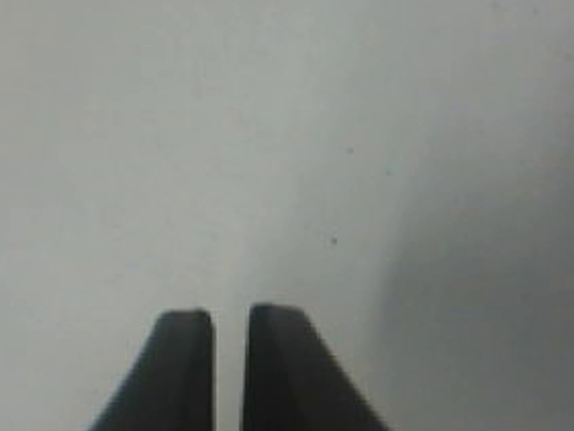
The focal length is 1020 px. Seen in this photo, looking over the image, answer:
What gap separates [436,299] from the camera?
19.1 centimetres

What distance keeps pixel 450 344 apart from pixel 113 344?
0.216 feet

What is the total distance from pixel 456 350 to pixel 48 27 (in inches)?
4.02

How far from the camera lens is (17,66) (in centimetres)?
20.6

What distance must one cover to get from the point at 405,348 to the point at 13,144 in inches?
3.48

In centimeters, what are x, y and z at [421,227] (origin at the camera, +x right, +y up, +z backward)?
(2.5, -0.2, -19.0)

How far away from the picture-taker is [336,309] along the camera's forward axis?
195 mm

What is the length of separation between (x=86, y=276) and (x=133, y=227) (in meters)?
0.014

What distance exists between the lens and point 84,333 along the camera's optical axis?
0.206 metres

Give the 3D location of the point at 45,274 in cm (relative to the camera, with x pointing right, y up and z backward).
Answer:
(-4.9, -1.2, -20.7)

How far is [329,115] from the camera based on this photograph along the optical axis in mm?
193

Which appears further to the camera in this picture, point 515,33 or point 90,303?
point 90,303

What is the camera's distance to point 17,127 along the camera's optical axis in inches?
8.15

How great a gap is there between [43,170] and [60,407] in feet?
0.157

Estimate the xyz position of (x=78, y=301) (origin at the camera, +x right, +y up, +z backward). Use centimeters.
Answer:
(-4.2, -1.7, -20.6)

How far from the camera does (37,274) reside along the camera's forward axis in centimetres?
20.8

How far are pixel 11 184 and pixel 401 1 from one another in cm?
8.7

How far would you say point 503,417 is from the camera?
0.190m

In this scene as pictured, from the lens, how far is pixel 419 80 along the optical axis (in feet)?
0.619
